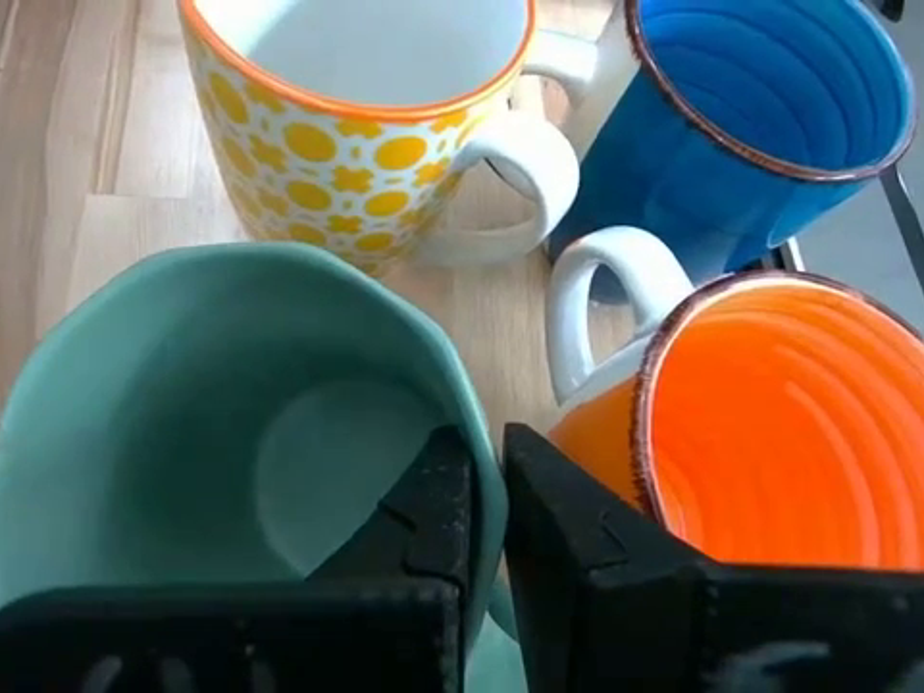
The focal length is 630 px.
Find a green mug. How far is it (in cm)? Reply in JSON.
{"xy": [233, 395], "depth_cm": 13.6}
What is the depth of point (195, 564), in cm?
12.8
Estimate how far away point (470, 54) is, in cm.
15.8
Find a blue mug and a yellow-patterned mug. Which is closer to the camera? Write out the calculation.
Blue mug: pixel (744, 99), depth ~ 21.3 cm
Yellow-patterned mug: pixel (345, 124), depth ~ 13.0 cm
Compare the depths: 13.0 < 21.3
Answer: yellow-patterned mug
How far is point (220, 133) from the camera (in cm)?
15.2
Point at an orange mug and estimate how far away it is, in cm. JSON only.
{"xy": [778, 422], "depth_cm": 16.7}
